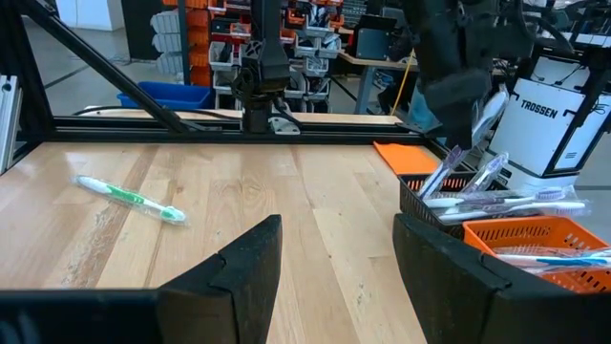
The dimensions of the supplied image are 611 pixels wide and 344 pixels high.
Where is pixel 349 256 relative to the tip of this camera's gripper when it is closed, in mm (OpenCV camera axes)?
(40, 79, 250)

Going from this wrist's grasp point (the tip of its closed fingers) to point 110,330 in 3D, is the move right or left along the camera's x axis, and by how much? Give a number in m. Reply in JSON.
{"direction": "left", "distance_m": 0.034}

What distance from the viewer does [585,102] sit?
5.876 feet

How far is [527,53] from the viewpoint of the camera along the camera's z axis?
12.21 inches

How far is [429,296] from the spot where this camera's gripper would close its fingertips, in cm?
3.8

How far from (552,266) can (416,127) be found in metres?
0.43

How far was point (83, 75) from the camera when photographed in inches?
133.87

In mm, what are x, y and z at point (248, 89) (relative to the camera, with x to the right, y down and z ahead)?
(-101, -146, 539)

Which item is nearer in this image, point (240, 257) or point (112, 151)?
point (240, 257)

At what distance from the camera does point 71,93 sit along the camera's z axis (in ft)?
9.53

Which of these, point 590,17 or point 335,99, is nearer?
point 590,17

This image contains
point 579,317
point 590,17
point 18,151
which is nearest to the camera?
point 579,317

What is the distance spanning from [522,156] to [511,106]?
36.5 cm

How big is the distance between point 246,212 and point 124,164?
22.4 cm

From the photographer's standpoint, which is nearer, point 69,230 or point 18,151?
point 69,230

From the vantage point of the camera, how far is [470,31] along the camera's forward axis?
12.06 inches

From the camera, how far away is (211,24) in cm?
197.2

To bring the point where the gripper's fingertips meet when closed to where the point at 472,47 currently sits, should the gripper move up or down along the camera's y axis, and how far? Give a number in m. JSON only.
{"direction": "up", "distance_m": 0.145}

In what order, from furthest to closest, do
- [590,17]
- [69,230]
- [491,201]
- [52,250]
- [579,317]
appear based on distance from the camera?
[590,17] > [491,201] > [69,230] > [52,250] > [579,317]

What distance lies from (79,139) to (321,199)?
42.5cm

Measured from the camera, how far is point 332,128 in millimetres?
662

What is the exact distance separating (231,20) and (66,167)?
1.79 m

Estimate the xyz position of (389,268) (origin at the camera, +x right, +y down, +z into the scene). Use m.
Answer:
(0.095, 0.108, 0.350)

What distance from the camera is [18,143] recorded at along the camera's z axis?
0.48 meters

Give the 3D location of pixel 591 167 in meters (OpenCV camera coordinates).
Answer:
(2.522, -0.047, 2.707)

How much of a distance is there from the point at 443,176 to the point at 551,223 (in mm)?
134

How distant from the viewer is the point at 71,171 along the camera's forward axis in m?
0.45
